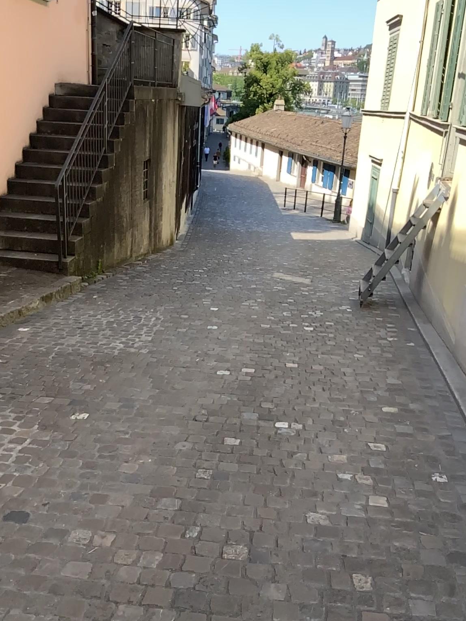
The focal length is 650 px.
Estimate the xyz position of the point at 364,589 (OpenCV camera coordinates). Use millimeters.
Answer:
(452, 961, 2260)

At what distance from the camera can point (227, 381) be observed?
4428 mm

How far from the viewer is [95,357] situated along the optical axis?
4843 mm

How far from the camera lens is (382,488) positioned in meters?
3.01

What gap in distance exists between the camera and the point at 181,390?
166 inches

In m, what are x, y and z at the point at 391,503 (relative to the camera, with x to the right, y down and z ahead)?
(0.70, 0.85, 2.87)

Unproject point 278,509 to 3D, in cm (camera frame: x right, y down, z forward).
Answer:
(19, 85, 278)

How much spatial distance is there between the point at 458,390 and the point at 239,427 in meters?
1.67

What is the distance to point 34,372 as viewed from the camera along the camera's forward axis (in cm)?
444

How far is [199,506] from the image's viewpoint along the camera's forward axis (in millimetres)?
2771

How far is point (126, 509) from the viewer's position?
272 cm

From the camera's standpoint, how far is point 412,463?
10.8 ft

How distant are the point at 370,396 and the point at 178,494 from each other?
1798mm

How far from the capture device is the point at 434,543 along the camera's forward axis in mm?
2569

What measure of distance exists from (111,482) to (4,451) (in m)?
0.64

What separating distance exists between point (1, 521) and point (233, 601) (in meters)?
1.02
